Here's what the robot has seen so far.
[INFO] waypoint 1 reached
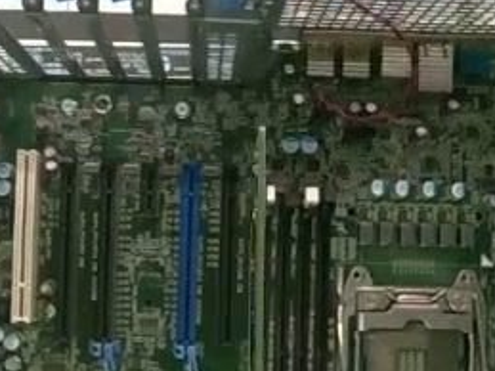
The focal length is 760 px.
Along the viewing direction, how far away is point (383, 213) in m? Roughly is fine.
0.39 metres
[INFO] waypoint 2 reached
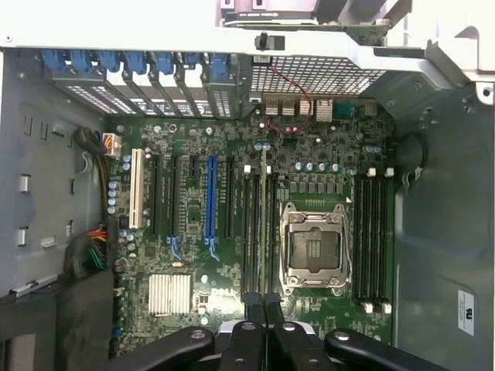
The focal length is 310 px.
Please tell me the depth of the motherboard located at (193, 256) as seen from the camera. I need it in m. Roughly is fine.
0.34 metres
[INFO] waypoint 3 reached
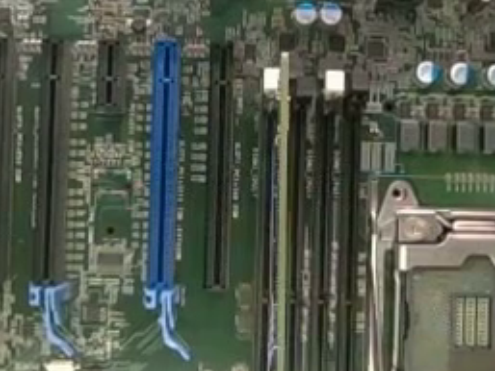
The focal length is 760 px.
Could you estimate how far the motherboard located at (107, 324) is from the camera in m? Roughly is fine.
0.28 metres
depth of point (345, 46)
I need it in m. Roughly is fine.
0.28 metres
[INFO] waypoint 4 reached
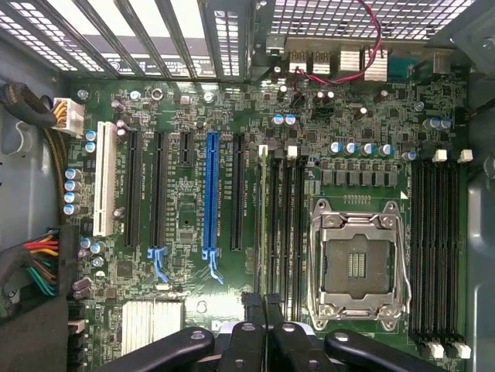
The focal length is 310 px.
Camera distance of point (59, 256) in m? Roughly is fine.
0.22 metres
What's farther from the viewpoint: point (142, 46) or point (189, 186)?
Point (189, 186)
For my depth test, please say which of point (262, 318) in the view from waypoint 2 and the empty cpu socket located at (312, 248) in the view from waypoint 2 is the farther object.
The empty cpu socket located at (312, 248) in the view from waypoint 2
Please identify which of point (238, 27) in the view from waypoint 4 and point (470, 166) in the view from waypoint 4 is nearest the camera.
Point (238, 27) in the view from waypoint 4
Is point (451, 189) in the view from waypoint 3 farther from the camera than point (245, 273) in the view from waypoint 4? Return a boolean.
True
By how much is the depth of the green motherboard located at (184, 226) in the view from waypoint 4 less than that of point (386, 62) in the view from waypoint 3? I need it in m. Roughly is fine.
0.04 metres
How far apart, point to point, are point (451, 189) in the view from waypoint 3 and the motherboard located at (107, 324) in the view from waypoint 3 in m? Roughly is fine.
0.14 metres
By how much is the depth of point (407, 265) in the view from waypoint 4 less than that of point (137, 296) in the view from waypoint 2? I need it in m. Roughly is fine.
0.09 metres
